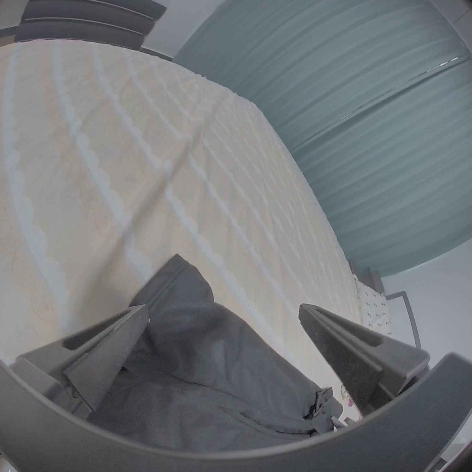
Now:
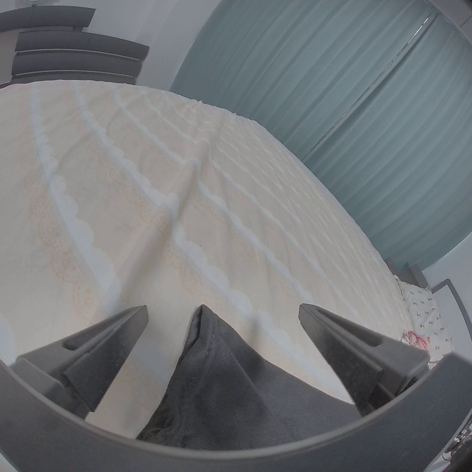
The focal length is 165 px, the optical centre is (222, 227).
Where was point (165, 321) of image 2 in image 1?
[153, 244]
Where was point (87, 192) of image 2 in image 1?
[105, 149]
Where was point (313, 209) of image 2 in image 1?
[284, 196]
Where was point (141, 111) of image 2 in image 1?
[149, 82]
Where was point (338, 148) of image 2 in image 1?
[328, 148]
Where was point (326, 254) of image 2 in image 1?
[284, 234]
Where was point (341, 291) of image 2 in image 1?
[291, 265]
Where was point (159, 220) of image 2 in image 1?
[156, 178]
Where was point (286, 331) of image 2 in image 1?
[235, 276]
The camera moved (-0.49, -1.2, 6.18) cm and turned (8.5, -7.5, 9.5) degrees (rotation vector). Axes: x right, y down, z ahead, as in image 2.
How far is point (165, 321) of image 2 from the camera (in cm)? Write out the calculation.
Match in image 1: (153, 244)
Lens distortion: too large to triangulate
Depth by eye ≈ 9.6 cm
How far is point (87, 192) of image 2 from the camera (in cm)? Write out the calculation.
Match in image 1: (105, 149)
Lens distortion: too large to triangulate
Depth by eye ≈ 11.4 cm
